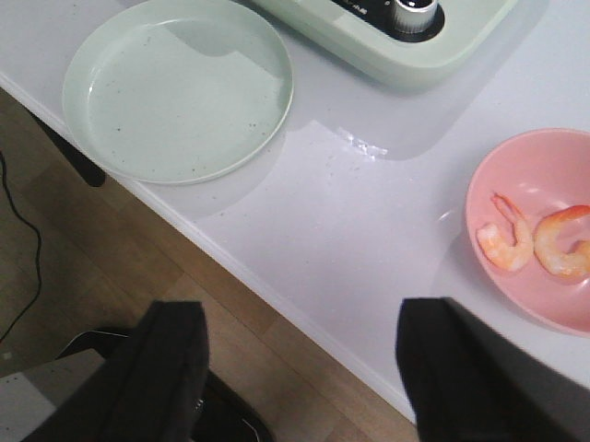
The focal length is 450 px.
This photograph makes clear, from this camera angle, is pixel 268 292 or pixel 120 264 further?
pixel 120 264

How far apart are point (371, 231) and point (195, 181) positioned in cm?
13.8

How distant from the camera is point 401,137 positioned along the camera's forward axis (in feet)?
1.226

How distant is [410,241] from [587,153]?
131 mm

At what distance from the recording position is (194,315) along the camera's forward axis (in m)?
0.103

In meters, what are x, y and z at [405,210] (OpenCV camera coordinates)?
(0.087, 0.000, 0.350)

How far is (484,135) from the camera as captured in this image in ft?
1.226

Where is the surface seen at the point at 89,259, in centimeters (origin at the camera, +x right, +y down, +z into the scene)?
(-51.3, 12.4, 116.0)

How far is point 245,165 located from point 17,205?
1.108 meters

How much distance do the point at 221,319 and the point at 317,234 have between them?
2.658ft

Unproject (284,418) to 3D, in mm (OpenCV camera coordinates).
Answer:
(-17, 461, 1011)

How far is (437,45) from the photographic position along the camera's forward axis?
331mm

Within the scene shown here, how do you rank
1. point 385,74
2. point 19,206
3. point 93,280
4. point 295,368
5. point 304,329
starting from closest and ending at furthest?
1. point 304,329
2. point 385,74
3. point 295,368
4. point 93,280
5. point 19,206

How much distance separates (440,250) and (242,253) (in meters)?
0.147

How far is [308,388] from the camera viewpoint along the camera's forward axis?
1035mm

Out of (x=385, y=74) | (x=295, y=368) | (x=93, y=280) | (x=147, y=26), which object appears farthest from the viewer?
(x=93, y=280)

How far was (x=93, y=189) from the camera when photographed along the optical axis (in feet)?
4.054

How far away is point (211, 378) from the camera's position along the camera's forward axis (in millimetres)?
1027

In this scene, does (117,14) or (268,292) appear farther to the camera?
(117,14)

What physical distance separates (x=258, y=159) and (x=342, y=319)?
14.1 cm

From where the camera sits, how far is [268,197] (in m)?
0.353

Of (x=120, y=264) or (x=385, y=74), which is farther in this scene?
(x=120, y=264)

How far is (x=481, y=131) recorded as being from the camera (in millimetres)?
375
